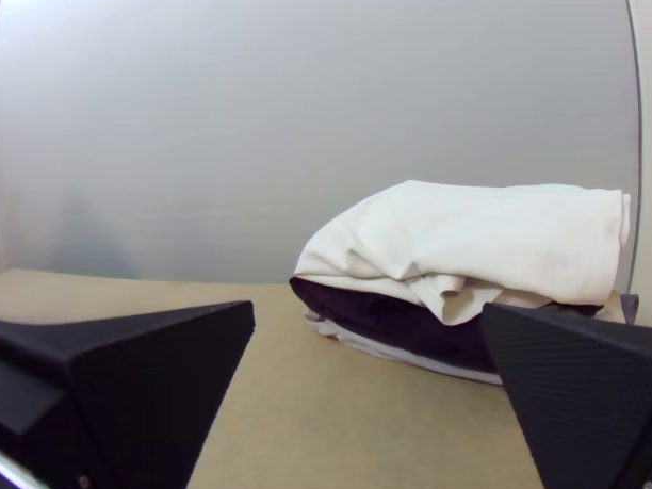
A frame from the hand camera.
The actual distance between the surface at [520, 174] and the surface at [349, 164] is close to 321mm.
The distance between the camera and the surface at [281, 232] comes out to 702mm.
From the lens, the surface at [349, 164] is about 650mm away.
